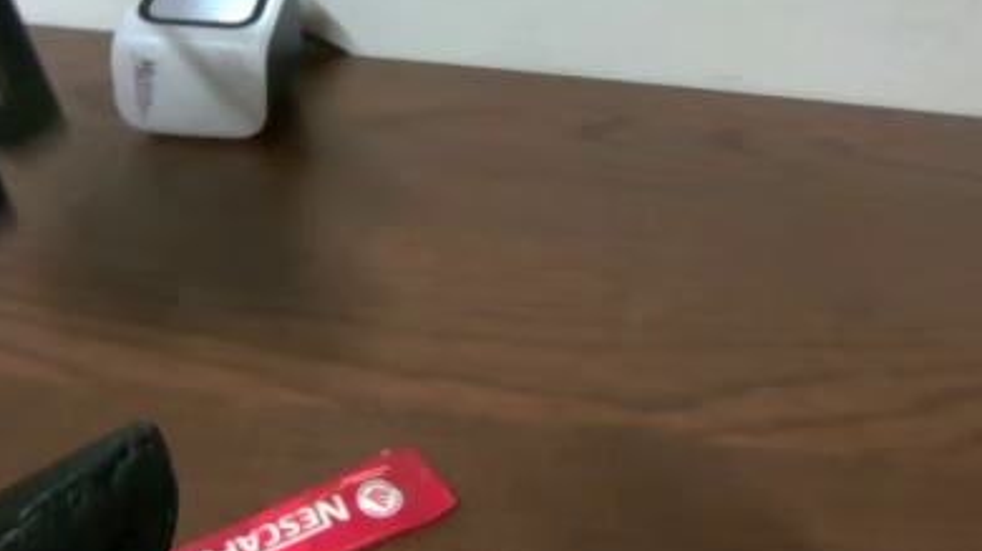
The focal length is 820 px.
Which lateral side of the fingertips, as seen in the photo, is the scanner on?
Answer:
Left.
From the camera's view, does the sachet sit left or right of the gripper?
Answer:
Left.
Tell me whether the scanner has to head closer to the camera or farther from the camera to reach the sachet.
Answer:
Closer.
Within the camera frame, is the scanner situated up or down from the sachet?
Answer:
Up.
